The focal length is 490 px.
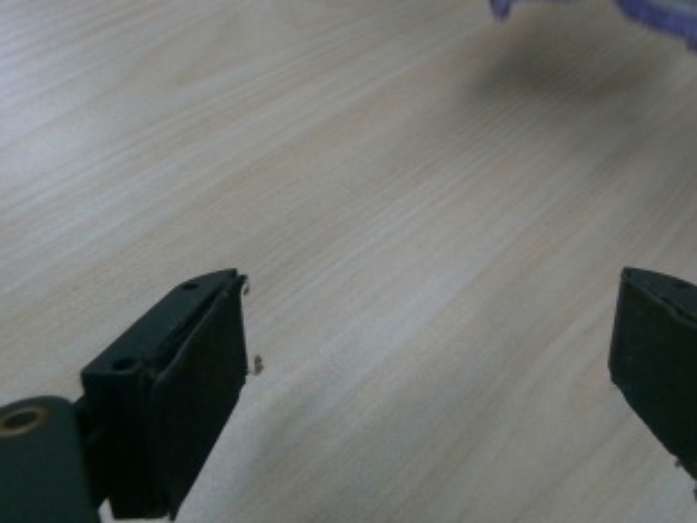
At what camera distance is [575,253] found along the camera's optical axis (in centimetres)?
14.6

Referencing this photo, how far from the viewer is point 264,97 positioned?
18.3cm

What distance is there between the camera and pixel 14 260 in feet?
0.47

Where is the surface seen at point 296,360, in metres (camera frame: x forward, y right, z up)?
(0.126, -0.013, -0.025)

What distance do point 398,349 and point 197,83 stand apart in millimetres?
128

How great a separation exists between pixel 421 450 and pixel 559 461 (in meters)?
0.03

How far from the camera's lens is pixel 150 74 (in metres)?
0.19

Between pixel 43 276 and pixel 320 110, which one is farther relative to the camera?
pixel 320 110

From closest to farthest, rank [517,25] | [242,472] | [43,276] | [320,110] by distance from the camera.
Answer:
[242,472], [43,276], [320,110], [517,25]

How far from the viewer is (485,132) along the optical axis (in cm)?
17.5

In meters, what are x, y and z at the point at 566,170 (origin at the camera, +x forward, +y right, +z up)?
(0.165, 0.077, 0.032)

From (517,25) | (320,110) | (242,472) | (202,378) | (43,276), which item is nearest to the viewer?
(202,378)

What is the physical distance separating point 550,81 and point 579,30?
0.04 meters

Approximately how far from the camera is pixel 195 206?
15.4 centimetres

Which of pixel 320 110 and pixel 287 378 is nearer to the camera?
pixel 287 378

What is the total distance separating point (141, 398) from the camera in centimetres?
6.3

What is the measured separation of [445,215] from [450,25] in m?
0.11

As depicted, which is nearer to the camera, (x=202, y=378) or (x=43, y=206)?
(x=202, y=378)

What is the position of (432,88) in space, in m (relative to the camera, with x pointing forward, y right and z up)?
(0.188, 0.033, 0.068)

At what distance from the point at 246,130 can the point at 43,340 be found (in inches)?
3.53

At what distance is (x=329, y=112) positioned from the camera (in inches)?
7.05

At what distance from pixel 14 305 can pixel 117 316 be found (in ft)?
0.09

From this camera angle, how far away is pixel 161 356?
0.224 feet
